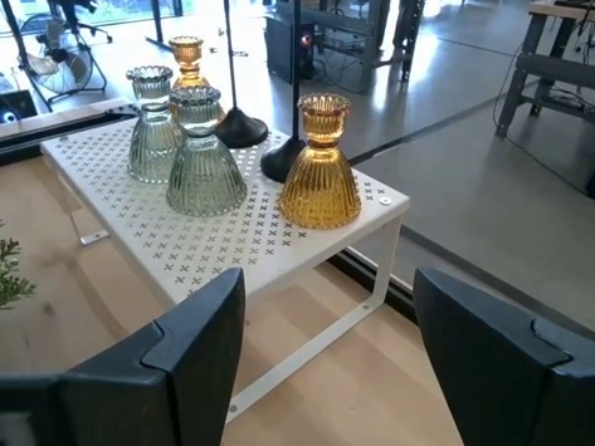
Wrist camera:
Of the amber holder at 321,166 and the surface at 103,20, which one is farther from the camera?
The surface at 103,20
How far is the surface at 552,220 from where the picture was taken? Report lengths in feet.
7 feet
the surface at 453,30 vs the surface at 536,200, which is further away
The surface at 453,30
